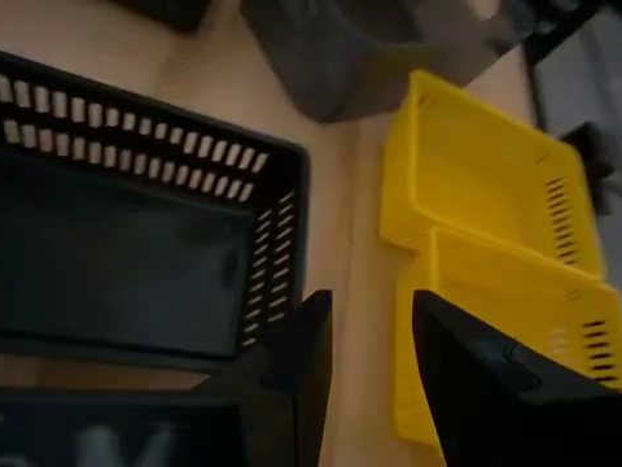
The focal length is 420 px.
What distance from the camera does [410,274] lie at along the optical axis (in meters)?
0.25

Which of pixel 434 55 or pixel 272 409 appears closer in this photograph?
pixel 272 409

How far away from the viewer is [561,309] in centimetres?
28.6

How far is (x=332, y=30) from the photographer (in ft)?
0.81

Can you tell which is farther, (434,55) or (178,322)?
(434,55)

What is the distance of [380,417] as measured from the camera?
229 millimetres

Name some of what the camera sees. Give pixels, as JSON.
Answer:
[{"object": "black mesh basket", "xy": [103, 222]}]

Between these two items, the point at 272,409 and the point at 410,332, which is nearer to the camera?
the point at 272,409

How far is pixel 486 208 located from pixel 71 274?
0.29 m

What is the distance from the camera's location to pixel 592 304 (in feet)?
0.88

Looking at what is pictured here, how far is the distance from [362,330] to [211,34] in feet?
0.71

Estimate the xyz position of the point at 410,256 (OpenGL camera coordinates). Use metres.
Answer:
(0.067, -0.015, -0.278)

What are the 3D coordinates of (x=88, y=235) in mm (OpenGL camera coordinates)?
(-106, -1, -208)

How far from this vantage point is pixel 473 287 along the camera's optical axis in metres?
0.28

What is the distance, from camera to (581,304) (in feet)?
0.90

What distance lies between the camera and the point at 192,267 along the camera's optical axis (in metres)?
0.22

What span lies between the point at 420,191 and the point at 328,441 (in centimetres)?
18.4

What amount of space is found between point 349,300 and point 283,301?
0.240ft
